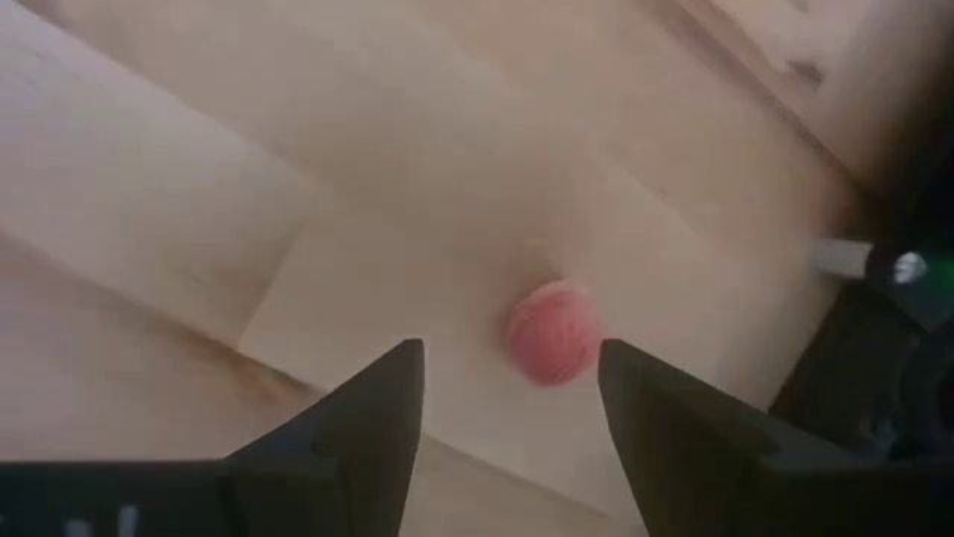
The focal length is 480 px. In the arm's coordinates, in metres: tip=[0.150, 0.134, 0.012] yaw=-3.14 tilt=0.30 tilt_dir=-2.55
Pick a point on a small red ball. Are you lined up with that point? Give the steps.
Small red ball: at (552, 331)
Spot straight below the gripper: (483, 317)
Gap right in the image ~ 0.020 m
Gap up in the image ~ -0.004 m
Image right, in the arm's axes = (cos(yaw), sin(yaw)) = (cos(-3.14), sin(-3.14)) = (-1.000, -0.002)
Image up, in the arm's axes = (-sin(yaw), cos(yaw)) = (0.002, -1.000)
Move = gap right * image right + gap up * image up = 0.020 * (-1.000, -0.002) + (-0.004) * (0.002, -1.000) = (-0.020, 0.004) m
Goal = tip + move = (0.150, 0.134) + (-0.020, 0.004) = (0.130, 0.138) m
Length of the move = sqrt((-0.020)**2 + 0.004**2) = 0.02040 m
Lined up (within 0.02 m)? 0.02040 >= 0.02, so no
